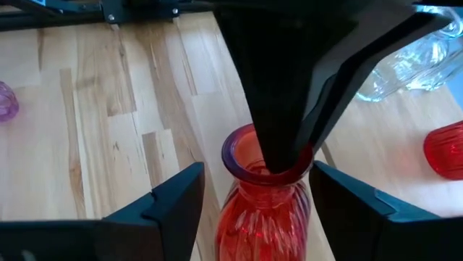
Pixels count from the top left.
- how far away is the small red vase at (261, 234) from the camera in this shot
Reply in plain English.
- That's 10.3 cm.
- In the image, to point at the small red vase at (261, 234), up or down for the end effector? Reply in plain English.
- Go down to aim at the small red vase at (261, 234).
